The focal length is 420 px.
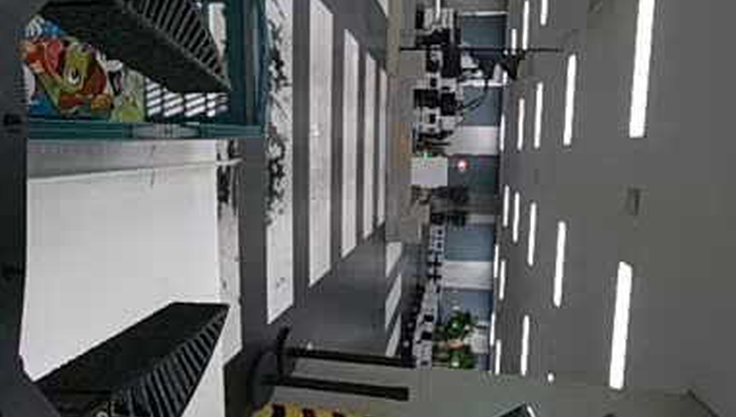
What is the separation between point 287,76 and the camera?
272.5 centimetres

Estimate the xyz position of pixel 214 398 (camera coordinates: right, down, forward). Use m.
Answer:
(-0.244, 0.302, 0.677)

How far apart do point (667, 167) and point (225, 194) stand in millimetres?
3184

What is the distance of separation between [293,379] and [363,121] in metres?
3.19

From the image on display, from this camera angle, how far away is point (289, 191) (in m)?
2.87

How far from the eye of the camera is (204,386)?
645 mm

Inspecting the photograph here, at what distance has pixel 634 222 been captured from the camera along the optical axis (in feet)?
12.04

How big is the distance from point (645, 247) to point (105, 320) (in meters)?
3.95

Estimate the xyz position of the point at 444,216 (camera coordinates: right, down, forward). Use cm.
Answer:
(262.3, 25.6, 1432.7)

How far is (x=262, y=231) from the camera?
2.49m

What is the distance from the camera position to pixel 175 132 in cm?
32.7

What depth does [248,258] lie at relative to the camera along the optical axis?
234.5 cm

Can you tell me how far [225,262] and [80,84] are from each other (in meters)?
1.85

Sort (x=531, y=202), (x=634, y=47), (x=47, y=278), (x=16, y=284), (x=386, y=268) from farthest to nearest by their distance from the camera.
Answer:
1. (x=531, y=202)
2. (x=386, y=268)
3. (x=634, y=47)
4. (x=47, y=278)
5. (x=16, y=284)

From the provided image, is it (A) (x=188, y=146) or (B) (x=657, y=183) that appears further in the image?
(B) (x=657, y=183)

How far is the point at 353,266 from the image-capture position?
4735 mm

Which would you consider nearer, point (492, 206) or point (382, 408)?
point (382, 408)

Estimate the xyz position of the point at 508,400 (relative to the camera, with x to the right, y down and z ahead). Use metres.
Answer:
(0.899, 1.227, 2.681)

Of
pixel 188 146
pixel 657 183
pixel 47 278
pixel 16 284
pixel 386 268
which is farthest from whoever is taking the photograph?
pixel 386 268

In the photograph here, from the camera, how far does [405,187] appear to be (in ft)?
24.65

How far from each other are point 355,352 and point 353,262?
44.21 inches

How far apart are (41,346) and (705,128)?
3.43 metres

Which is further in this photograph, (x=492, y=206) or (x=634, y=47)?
(x=492, y=206)
